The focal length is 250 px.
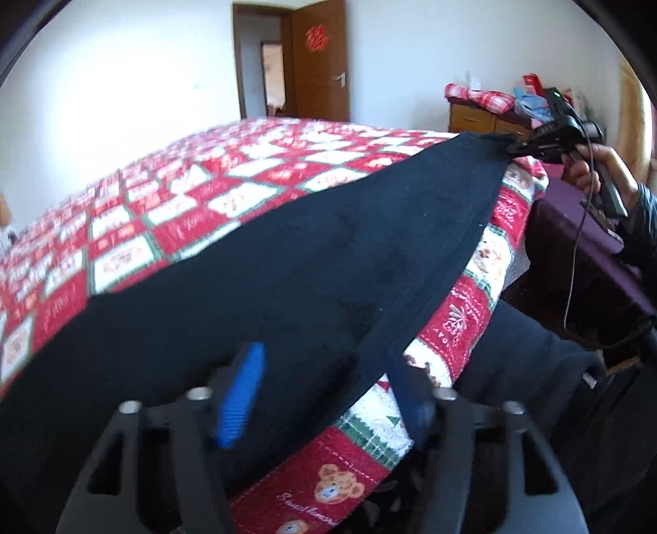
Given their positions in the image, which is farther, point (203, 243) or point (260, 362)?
point (203, 243)

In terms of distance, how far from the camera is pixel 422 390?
0.244ft

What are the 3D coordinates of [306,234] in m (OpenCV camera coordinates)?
(-0.012, -0.035, 0.193)

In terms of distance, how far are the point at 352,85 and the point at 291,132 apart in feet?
7.055

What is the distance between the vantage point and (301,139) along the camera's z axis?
0.612 metres

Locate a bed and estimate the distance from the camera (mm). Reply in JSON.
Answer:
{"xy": [172, 230], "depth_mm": 259}

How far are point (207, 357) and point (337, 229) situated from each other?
136 millimetres

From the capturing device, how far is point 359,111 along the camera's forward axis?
2237mm

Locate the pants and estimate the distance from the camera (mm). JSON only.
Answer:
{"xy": [287, 266], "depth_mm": 170}

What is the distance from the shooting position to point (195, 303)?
141 millimetres

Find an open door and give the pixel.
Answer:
(320, 62)

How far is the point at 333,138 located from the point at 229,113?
2.236 m

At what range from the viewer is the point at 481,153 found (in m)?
0.307

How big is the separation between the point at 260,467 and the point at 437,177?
31.6cm

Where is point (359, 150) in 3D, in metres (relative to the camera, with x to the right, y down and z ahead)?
(0.073, -0.245, 0.429)

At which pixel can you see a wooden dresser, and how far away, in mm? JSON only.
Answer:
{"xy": [472, 117], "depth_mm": 1156}

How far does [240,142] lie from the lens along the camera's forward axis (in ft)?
2.028

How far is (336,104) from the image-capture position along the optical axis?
2.274 m

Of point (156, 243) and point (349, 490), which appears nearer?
point (349, 490)

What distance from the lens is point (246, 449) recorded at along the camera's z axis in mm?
91

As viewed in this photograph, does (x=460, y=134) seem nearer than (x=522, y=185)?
No
